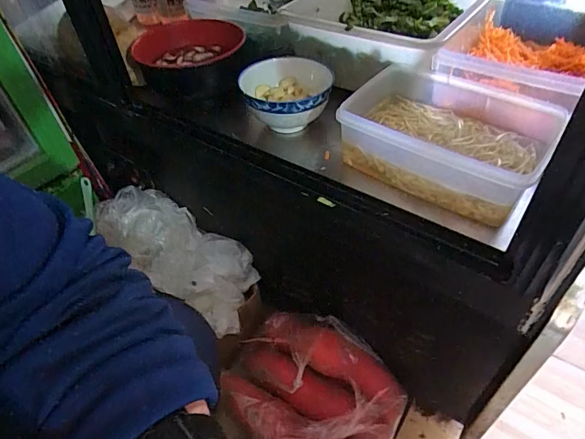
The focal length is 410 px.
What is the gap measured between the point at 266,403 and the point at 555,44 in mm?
695

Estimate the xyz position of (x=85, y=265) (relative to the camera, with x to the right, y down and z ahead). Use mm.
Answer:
(-143, 32, 283)

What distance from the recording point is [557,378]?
716 mm

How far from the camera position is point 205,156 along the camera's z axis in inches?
22.72

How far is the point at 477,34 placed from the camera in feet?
2.07

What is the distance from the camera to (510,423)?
0.68 metres

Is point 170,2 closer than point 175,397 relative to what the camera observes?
No

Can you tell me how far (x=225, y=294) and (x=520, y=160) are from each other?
465 millimetres

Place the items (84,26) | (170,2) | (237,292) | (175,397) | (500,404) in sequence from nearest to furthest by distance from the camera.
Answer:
(175,397), (500,404), (84,26), (237,292), (170,2)

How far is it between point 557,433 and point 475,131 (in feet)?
1.75

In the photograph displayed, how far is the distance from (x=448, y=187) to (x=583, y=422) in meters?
0.55

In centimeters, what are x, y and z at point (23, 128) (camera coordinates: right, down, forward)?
(-43.1, -14.5, 65.4)

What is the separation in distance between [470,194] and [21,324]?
1.310 feet

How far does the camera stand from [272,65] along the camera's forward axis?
569mm

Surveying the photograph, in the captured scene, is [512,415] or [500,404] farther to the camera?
[512,415]

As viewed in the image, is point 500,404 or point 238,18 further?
point 238,18

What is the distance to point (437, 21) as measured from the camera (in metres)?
0.65

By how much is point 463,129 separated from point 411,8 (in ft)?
1.07

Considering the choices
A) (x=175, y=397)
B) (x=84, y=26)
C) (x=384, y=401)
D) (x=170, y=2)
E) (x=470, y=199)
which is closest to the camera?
(x=175, y=397)

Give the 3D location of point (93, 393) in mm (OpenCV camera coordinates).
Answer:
(-118, 103, 242)

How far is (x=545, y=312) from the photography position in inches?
13.70

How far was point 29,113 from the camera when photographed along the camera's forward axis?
0.63m

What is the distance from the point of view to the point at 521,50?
64.6 centimetres
